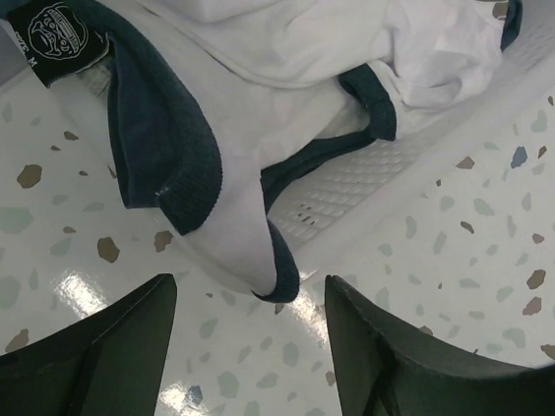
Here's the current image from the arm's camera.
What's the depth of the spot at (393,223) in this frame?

About 30.5 cm.

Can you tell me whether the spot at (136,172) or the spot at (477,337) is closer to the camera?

The spot at (136,172).

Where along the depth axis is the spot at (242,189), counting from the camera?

About 14.3 cm.

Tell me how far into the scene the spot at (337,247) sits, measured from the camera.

About 18.9 cm.

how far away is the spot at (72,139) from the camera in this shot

About 27.7 cm.

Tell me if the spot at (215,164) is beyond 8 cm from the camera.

Yes.

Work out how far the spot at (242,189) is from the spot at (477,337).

About 26.2 cm.

